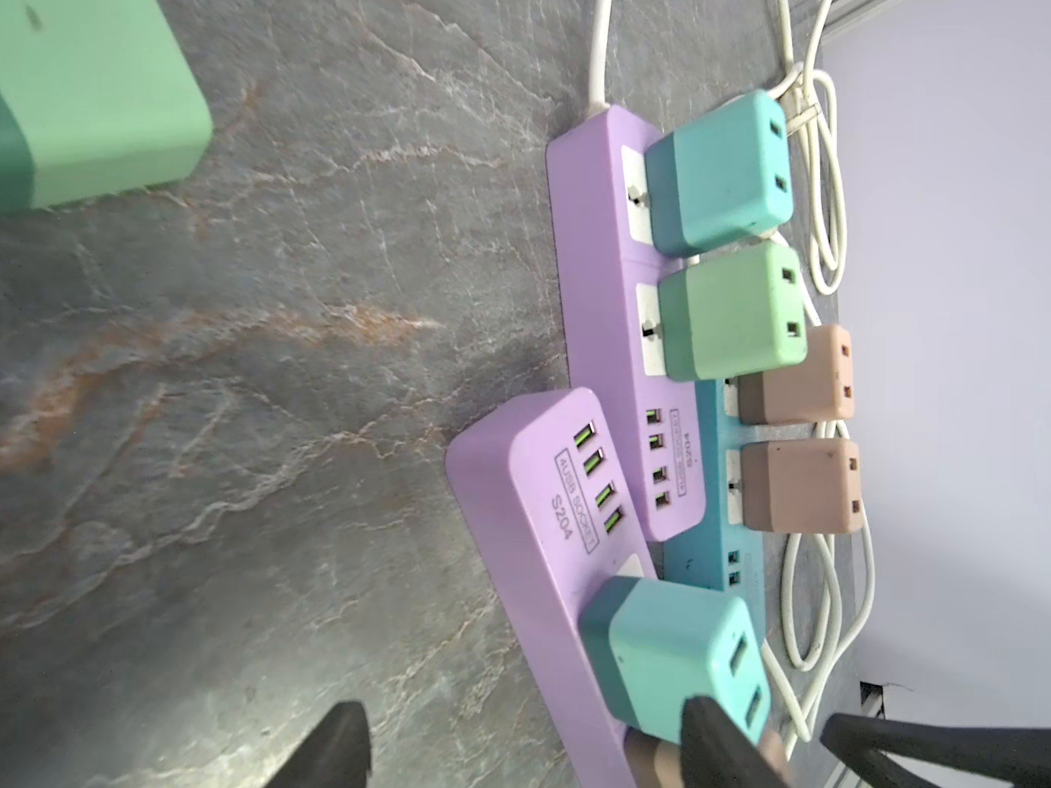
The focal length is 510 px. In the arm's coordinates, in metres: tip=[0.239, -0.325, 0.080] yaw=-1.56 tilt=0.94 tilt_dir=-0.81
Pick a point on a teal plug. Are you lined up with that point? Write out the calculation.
Teal plug: at (718, 166)
Spot straight below the gripper: (342, 662)
Gap right in the image: about 0.105 m
Gap up in the image: about 0.154 m
Image right, in the arm's axes = (cos(yaw), sin(yaw)) = (cos(-1.56), sin(-1.56)) = (0.011, -1.000)
Image up, in the arm's axes = (-sin(yaw), cos(yaw)) = (1.000, 0.011)
Move = gap right * image right + gap up * image up = 0.105 * (0.011, -1.000) + 0.154 * (1.000, 0.011) = (0.155, -0.103) m
Goal = tip + move = (0.239, -0.325) + (0.155, -0.103) = (0.394, -0.428) m
Distance to move = sqrt(0.155^2 + (-0.103)^2) = 0.186 m
Lined up (within 0.02 m)? 0.186 >= 0.02, so no
